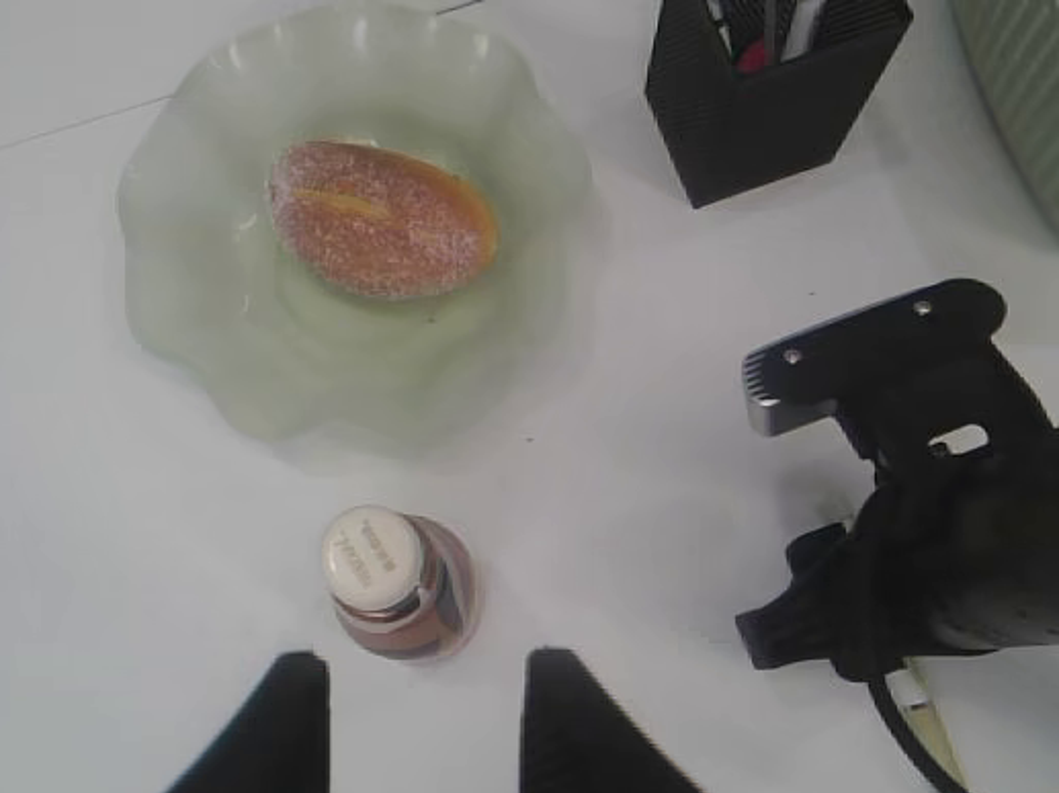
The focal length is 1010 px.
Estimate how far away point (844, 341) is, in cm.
29.8
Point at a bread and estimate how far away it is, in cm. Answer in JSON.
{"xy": [388, 226], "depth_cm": 44.9}
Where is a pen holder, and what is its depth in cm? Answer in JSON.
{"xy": [742, 132], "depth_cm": 43.7}
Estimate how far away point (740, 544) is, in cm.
45.9
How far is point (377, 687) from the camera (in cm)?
46.3
